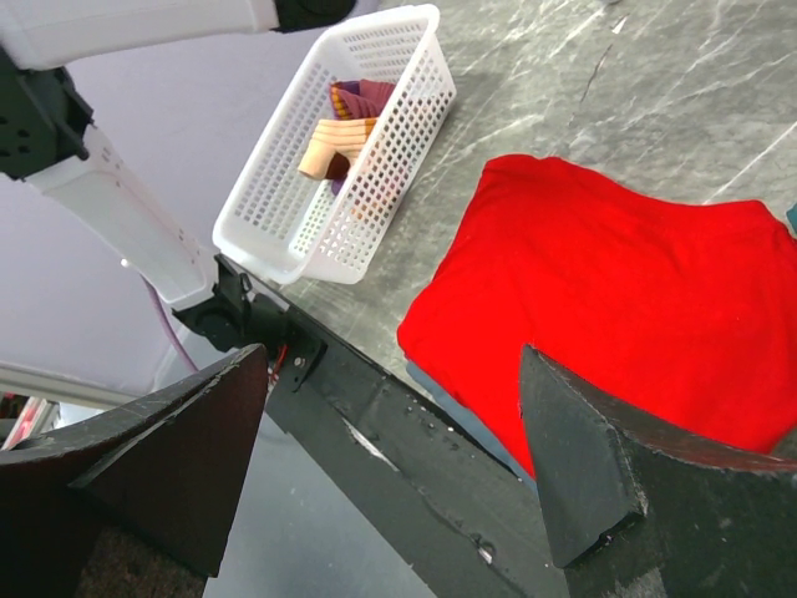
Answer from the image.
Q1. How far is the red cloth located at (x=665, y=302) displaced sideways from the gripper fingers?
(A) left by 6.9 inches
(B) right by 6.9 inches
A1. (B)

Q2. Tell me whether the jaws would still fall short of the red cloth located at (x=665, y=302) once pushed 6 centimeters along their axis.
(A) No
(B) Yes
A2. (B)

